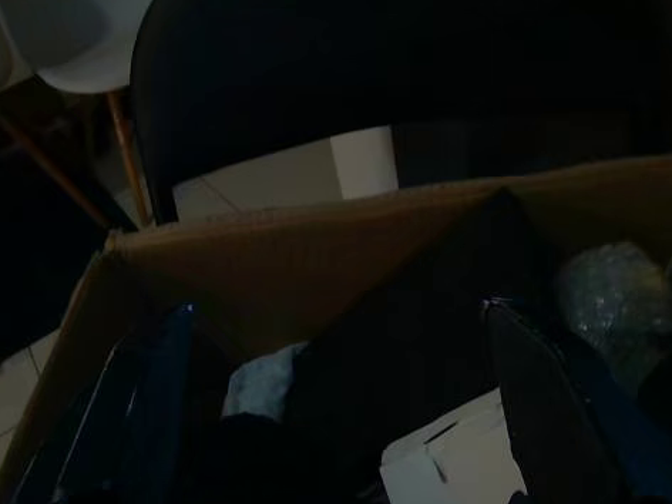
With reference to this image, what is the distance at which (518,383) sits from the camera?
0.099 meters

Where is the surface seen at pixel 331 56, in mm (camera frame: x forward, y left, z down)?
(436, 4, -148)

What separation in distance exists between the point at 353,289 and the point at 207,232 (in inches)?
4.08

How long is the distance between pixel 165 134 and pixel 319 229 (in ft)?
0.587

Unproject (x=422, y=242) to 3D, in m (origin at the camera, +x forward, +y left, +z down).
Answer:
(0.356, -0.052, -0.006)

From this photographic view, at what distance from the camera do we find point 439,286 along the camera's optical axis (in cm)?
32.6

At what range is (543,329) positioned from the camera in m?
0.092

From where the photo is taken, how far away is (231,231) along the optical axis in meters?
0.369

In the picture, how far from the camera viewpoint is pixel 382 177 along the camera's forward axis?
2.541 feet

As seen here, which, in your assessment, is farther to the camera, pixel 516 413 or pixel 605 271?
pixel 605 271

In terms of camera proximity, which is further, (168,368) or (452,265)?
(452,265)

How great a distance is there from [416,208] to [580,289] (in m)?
0.099

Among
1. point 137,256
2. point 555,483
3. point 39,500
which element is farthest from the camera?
point 137,256

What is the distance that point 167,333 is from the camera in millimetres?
95

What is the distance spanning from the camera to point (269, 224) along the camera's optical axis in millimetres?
363

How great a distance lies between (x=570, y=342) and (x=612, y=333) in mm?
212

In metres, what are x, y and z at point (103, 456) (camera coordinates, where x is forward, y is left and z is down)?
(0.068, 0.028, 0.024)

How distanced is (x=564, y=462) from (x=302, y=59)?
1.311 feet

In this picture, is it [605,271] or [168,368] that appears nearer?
[168,368]

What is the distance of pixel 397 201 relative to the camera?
0.350 meters

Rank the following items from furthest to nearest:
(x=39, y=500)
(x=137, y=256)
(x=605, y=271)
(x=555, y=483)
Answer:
(x=137, y=256) > (x=605, y=271) > (x=555, y=483) > (x=39, y=500)

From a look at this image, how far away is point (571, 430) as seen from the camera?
0.263 feet

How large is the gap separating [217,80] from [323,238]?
170 mm
